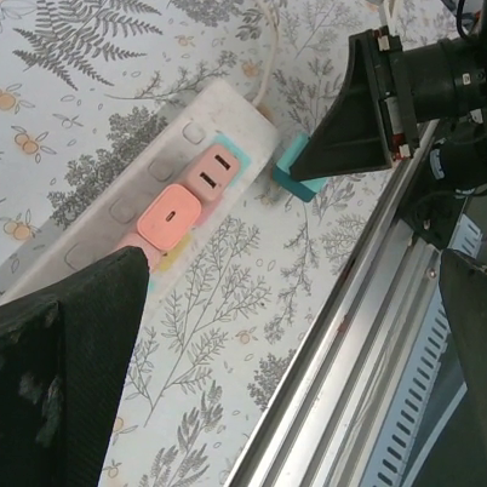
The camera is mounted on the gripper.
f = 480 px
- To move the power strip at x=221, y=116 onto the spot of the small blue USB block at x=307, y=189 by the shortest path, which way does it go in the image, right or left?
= right
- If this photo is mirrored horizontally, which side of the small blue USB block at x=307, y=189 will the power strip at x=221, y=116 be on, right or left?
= right
